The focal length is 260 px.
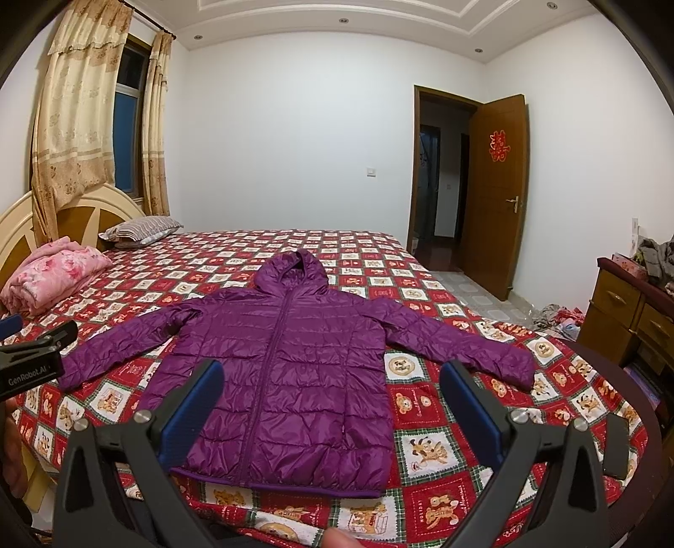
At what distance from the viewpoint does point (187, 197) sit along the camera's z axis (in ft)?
7.464

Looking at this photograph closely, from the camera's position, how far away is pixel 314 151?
7.298 feet

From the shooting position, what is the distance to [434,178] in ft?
12.570

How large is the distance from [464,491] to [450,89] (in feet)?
10.182

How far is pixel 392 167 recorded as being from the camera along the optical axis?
91.15 inches

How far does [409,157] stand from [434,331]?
7.622 feet

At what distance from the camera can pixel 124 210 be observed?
4.693 feet

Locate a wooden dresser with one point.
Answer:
(624, 311)

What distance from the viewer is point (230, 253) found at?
1155 mm

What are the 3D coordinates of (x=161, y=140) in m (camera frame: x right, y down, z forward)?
(-1.458, -1.290, 1.637)

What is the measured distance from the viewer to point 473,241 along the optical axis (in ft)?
8.478

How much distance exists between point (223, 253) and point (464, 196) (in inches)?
161.32

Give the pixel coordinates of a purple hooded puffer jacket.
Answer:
(286, 363)

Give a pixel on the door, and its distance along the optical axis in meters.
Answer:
[497,194], 2.041 meters

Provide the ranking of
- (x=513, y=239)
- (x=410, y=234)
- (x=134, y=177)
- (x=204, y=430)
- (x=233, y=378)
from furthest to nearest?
(x=410, y=234), (x=513, y=239), (x=134, y=177), (x=233, y=378), (x=204, y=430)

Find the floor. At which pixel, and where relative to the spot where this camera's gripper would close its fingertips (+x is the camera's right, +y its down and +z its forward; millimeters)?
(483,301), offset (1437, 86, 1979)

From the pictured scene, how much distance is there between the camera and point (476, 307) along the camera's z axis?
1993 mm

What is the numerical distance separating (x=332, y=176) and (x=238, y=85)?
1.406 metres

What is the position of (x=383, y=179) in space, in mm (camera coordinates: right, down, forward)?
(542, -1068, 2364)

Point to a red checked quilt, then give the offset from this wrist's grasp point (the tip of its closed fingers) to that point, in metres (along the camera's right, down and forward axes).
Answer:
(426, 449), offset (0.131, 0.183, 0.155)

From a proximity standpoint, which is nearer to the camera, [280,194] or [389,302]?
[389,302]

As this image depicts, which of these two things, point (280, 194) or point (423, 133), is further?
point (423, 133)
